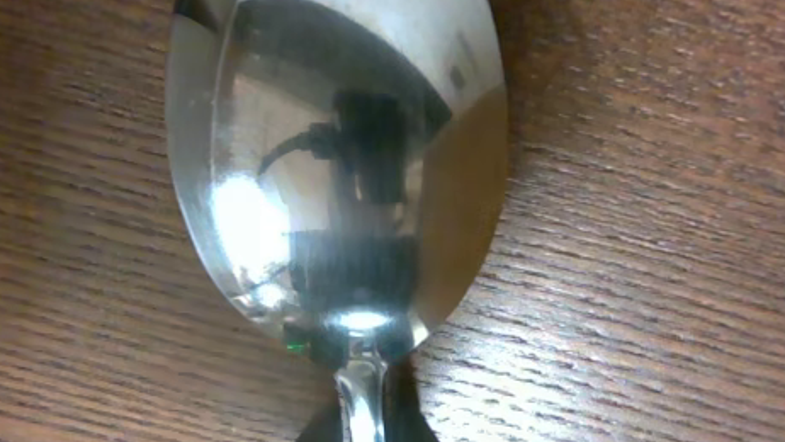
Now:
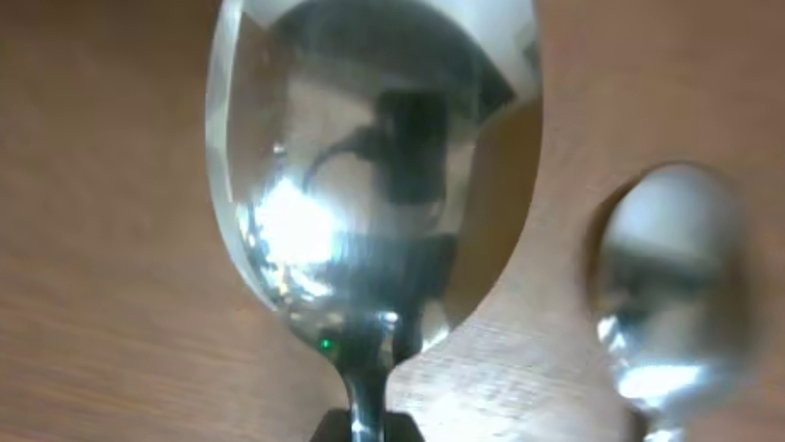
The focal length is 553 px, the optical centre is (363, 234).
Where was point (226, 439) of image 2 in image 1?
[160, 382]
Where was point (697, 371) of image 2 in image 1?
out of view
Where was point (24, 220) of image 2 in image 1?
out of view
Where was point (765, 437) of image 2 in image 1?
out of view
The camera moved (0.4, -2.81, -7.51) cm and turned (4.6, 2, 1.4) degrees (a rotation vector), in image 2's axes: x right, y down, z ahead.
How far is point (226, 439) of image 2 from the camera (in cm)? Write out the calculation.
Same point in image 1: (160, 382)
Lens distortion: small
Without the rotation = (160, 382) rotated by (-4.6, -2, -1.4) degrees = (137, 439)
Shift in x = 137 - 226 = -89 px
Pixels from centre = 137 - 363 = -226 px
Depth = (focal length * move right - pixels from centre * move ahead) / shift = (553 * 0.4 - (-226) * (-7.51)) / (-89) = (221.2 - 1697.26) / (-89) = -1476.06 / (-89) = 16.6 cm
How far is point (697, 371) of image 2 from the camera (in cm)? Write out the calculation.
Same point in image 1: out of view, so can't triangulate
Estimated depth ~ 16.3 cm
